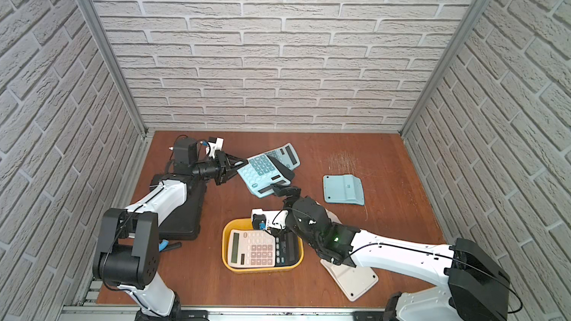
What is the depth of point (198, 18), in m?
0.89
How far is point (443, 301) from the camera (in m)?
0.51
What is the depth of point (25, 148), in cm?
63.3
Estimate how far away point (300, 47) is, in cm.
96.8
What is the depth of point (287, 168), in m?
1.07
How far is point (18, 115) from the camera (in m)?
0.61
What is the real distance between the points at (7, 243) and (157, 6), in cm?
74.8
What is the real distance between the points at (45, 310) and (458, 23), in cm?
147.7
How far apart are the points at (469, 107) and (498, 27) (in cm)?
23.4
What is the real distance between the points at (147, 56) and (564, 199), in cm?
123.6
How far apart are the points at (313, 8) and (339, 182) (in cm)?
60.6
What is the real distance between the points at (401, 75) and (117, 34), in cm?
103.7
